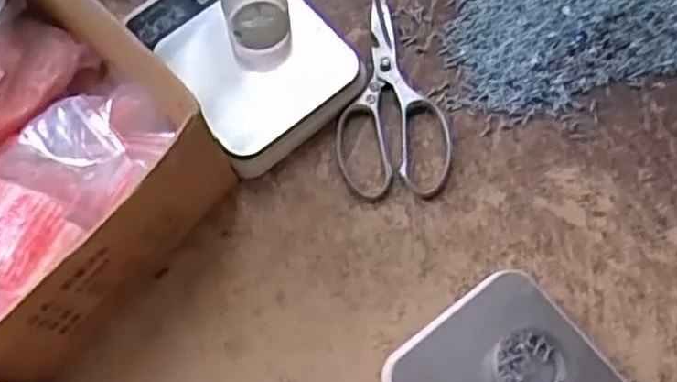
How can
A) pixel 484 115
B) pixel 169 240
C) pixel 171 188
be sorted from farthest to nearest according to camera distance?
pixel 484 115 > pixel 169 240 > pixel 171 188

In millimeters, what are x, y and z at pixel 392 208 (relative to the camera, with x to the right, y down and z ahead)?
(45, 15, 612)

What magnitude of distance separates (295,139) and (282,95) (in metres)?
0.042

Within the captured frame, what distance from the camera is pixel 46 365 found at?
533mm

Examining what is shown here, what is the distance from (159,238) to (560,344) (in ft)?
1.017

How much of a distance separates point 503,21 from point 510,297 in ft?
0.858

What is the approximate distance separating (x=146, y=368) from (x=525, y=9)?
1.456 feet

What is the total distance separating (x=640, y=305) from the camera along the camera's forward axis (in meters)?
0.575

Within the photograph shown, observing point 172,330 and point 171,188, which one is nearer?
point 171,188

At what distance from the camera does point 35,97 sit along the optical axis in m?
0.602

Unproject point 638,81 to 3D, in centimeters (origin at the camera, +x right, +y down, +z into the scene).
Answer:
(26.9, -9.8, 65.0)

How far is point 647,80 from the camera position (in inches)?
25.56

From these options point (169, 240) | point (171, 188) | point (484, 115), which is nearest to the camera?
point (171, 188)

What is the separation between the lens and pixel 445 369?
521 millimetres

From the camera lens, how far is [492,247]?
597 millimetres

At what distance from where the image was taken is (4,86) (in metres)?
0.590

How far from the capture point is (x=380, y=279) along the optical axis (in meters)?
0.591

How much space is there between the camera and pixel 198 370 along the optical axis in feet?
1.883

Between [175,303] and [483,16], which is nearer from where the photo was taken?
[175,303]

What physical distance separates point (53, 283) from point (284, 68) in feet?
0.894

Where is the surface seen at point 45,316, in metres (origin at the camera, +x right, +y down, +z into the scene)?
(-0.199, 0.085, 0.494)

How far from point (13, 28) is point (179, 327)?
299 mm

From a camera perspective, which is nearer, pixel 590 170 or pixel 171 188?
pixel 171 188
